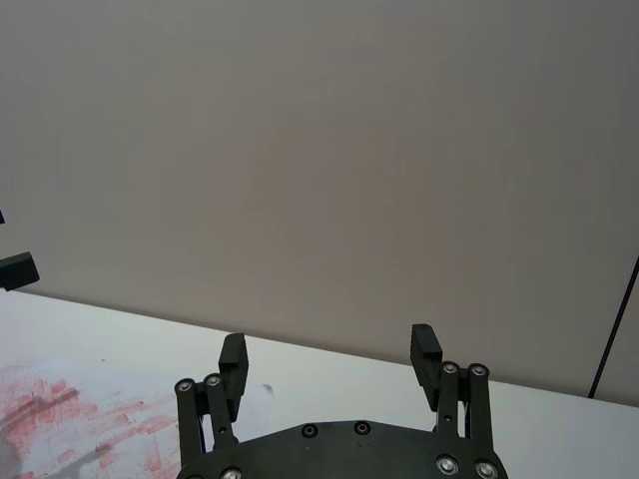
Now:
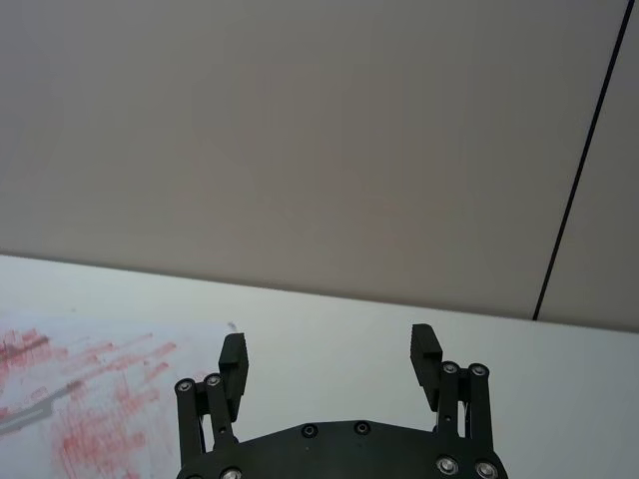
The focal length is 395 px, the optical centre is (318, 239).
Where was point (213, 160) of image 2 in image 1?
[258, 215]
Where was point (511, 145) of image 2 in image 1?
[573, 218]
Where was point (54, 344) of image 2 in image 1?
[83, 399]
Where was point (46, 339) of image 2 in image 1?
[75, 393]
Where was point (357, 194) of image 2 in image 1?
[406, 257]
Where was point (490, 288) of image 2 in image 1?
[542, 363]
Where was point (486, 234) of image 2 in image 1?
[541, 306]
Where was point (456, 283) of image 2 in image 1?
[505, 355]
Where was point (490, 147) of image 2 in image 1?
[550, 219]
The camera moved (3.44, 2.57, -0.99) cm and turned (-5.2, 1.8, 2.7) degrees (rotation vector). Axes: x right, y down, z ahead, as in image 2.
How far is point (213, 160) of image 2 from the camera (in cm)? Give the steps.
Same point in image 1: (258, 215)
Lens distortion: small
Without the rotation = (258, 215) rotated by (5.2, -1.8, -2.7) degrees = (243, 182)
Disparity in x = 243 - 213 = 30 px
Pixels from centre = 243 - 318 = -75 px
Depth = (focal length * move right - pixels from centre * move ahead) / disparity = (395 * 3.44 - (-75) * (-0.99)) / 30 = (1358.8 - 74.25) / 30 = 1284.55 / 30 = 42.8 cm
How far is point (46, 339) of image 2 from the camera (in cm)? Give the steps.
Same point in image 1: (75, 393)
Lens distortion: small
Without the rotation = (75, 393) rotated by (5.2, -1.8, -2.7) degrees = (72, 367)
Disparity in y = 367 - 339 = 28 px
Pixels from centre = 367 - 239 = 128 px
Depth = (focal length * move down - pixels from centre * move ahead) / disparity = (395 * 2.57 - 128 * (-0.99)) / 28 = (1015.15 - (-126.72)) / 28 = 1141.87 / 28 = 40.8 cm
